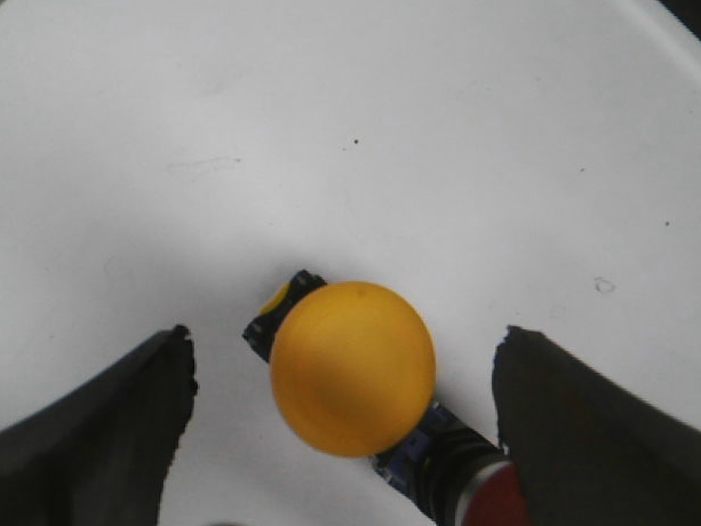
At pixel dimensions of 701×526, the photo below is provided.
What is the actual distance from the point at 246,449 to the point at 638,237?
180mm

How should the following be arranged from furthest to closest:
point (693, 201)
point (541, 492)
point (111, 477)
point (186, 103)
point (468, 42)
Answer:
point (693, 201), point (468, 42), point (186, 103), point (541, 492), point (111, 477)

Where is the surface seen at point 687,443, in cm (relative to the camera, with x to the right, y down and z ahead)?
(4.2, 2.3, 7.3)

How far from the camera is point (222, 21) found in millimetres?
203

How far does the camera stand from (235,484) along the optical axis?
0.197 m

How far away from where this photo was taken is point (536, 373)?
99 millimetres

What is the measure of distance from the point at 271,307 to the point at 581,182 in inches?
5.74

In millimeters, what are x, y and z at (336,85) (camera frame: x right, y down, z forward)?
(-5, -68, 212)

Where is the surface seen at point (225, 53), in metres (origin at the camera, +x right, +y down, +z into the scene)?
(-0.045, -0.076, 0.203)

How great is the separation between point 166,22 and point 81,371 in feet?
0.405

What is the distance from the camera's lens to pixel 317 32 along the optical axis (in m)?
0.211

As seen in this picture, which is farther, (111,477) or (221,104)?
(221,104)

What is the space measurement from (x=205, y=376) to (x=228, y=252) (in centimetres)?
4.4

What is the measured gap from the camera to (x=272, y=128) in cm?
20.5

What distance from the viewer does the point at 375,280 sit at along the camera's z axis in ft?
0.695

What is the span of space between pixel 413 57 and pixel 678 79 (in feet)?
0.408

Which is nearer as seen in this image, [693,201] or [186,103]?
[186,103]

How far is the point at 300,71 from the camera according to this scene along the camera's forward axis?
8.21 inches

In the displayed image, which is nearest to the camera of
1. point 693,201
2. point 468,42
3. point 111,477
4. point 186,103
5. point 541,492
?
point 111,477

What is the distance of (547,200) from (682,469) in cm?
17.8

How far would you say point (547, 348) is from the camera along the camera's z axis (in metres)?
0.103

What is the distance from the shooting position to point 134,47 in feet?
0.640

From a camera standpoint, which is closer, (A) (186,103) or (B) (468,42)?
(A) (186,103)
